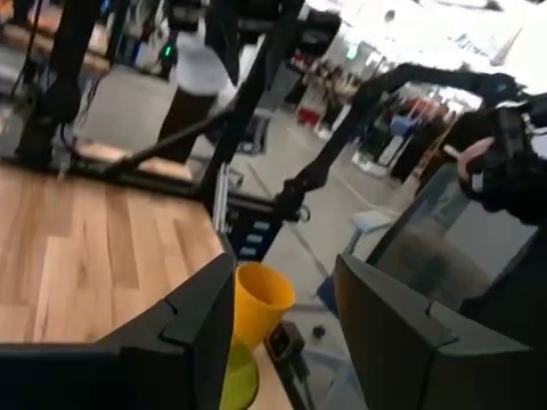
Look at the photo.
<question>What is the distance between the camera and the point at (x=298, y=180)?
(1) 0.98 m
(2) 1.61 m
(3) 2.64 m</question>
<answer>1</answer>
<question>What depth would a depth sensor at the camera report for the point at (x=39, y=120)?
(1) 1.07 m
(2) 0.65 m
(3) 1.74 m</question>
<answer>2</answer>
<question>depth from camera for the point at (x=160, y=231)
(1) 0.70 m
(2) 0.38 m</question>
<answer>1</answer>
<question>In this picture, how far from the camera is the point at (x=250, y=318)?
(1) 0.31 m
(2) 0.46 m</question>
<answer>2</answer>
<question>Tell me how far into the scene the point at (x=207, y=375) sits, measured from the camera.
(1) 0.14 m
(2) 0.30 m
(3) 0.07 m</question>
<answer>3</answer>
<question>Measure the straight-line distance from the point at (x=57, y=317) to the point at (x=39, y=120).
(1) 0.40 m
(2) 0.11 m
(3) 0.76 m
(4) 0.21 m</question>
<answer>1</answer>
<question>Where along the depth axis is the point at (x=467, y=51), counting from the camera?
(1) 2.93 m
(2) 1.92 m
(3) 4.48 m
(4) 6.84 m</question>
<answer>3</answer>
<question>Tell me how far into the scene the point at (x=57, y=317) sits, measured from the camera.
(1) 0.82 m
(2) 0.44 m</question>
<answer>2</answer>
